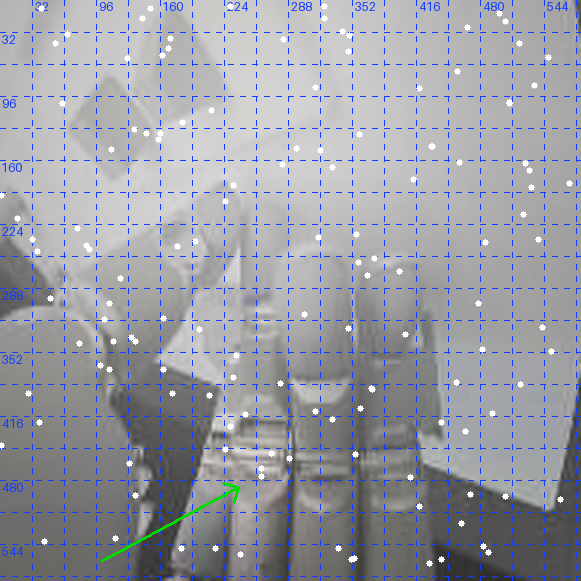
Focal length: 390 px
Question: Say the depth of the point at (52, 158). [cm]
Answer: 15.7 cm

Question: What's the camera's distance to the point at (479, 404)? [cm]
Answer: 13.5 cm

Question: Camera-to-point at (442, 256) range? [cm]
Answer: 10.7 cm

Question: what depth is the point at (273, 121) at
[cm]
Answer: 9.4 cm

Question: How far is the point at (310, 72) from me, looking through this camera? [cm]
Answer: 8.2 cm

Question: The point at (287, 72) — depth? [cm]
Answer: 8.3 cm

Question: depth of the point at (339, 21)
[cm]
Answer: 7.8 cm

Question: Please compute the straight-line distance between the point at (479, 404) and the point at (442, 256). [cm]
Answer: 5.5 cm

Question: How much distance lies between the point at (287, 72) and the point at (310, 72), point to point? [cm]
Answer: 0.5 cm

